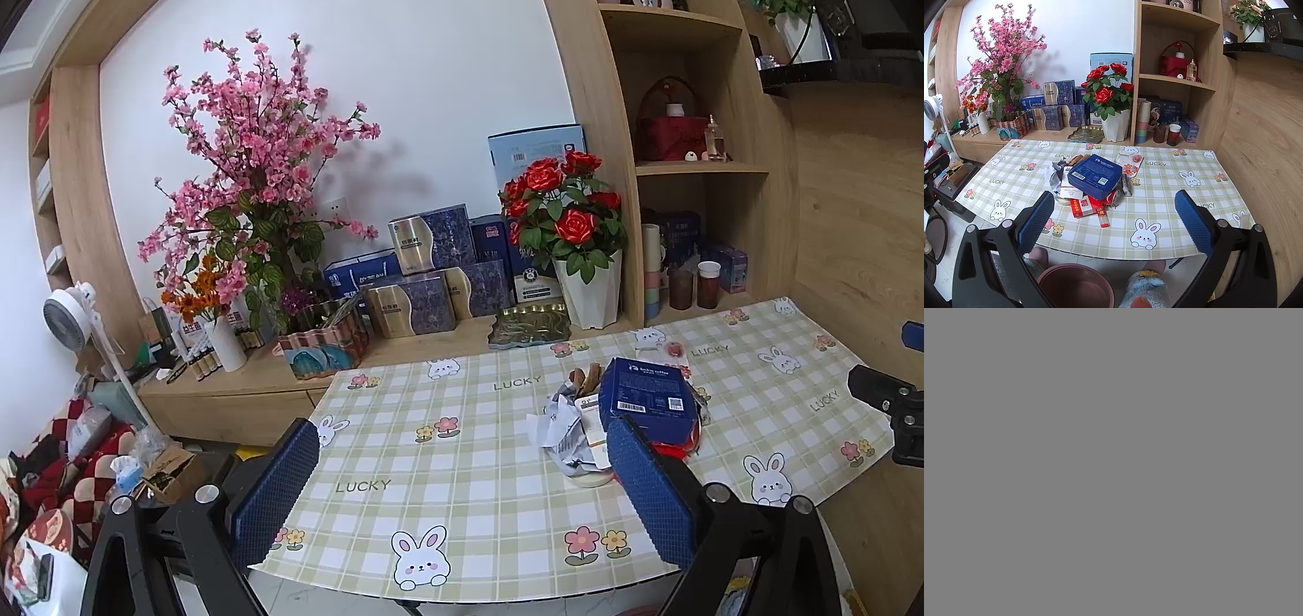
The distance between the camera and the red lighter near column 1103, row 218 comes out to 40.0 centimeters.
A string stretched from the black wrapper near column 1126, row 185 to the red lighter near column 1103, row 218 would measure 12.8 centimeters.
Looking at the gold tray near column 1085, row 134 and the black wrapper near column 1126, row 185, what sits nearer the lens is the black wrapper.
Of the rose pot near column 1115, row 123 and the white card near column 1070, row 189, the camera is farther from the rose pot.
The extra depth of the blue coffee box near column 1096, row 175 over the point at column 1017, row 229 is 37.4 centimeters.
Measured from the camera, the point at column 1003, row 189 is 46.2 centimeters away.
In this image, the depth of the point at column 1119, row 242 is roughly 34.3 centimeters.
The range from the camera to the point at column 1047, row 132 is 95.1 centimeters.
